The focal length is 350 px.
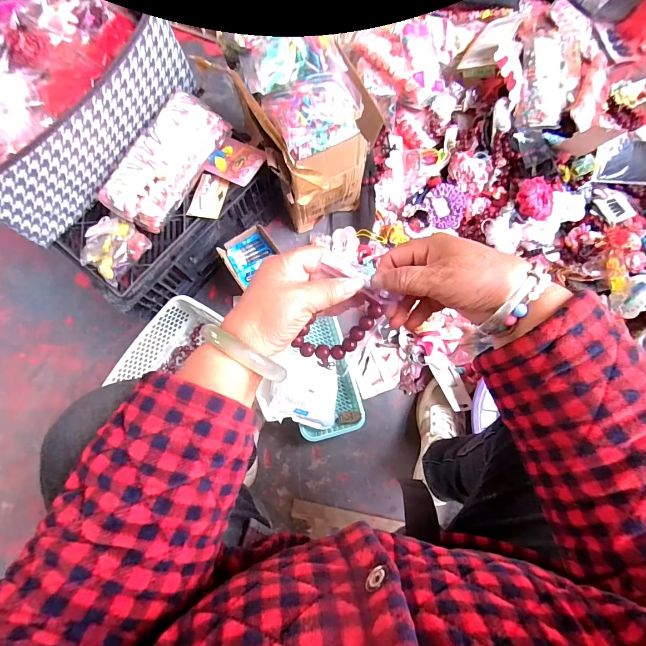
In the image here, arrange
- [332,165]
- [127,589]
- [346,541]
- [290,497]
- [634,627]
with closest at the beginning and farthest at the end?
[634,627]
[127,589]
[346,541]
[332,165]
[290,497]

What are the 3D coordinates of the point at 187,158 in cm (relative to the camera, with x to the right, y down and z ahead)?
(-22.3, -27.0, 57.4)

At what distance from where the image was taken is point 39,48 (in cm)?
50.3

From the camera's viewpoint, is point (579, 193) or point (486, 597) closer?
point (486, 597)

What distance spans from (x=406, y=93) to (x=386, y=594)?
92.7cm

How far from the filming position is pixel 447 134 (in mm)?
833

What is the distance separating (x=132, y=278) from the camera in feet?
1.99

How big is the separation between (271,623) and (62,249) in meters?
0.68

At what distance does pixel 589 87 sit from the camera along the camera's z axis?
795 millimetres

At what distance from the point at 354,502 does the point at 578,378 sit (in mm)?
581

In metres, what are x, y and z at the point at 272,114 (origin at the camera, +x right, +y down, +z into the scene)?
(-0.079, -0.324, 0.545)

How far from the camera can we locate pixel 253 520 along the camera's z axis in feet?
1.15

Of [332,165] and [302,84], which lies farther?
[332,165]

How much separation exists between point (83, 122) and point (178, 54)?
208 millimetres

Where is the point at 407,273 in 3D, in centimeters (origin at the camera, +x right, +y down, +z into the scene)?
(6.6, -3.8, 27.1)

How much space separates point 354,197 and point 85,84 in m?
0.49

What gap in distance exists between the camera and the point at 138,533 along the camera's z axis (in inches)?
8.29

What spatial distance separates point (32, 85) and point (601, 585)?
82.2 centimetres

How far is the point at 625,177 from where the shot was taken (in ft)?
2.78

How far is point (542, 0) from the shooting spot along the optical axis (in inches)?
36.34

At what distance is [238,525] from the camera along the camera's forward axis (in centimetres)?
34.3

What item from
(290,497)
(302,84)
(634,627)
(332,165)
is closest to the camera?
(634,627)

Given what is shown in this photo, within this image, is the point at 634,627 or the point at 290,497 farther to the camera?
the point at 290,497
